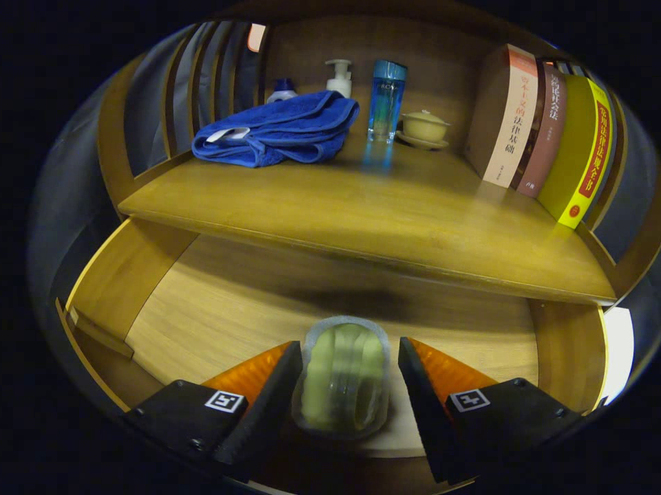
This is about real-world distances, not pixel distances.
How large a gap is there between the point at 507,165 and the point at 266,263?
1.083ft

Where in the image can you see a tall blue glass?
(386, 100)

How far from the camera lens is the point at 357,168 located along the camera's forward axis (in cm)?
21.4

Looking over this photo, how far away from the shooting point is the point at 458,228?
13.7 centimetres

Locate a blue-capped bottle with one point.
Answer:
[281,89]

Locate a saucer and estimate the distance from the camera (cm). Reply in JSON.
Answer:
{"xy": [423, 143], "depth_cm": 29.7}

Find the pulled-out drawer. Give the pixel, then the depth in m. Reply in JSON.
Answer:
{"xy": [227, 302], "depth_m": 0.219}

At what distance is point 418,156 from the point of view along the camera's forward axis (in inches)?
10.84

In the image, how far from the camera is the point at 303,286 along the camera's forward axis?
234mm

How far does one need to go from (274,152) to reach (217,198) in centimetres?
8.2

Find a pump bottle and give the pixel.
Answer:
(339,77)

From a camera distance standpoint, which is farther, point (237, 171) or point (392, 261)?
point (237, 171)

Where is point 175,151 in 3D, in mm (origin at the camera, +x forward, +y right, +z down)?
(240, -229, -161)

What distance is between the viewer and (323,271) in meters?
0.248

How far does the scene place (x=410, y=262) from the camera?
0.375 feet

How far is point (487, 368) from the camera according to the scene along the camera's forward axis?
153 mm

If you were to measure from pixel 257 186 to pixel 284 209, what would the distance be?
5.1 centimetres

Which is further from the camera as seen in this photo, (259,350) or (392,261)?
(259,350)

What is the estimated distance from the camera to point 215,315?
0.207 m

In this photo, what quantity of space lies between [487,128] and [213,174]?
0.355 metres

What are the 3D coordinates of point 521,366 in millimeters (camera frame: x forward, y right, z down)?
(144, 209, 151)

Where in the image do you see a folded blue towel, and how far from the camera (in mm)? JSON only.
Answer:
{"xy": [278, 130], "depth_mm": 192}

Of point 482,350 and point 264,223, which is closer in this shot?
point 264,223
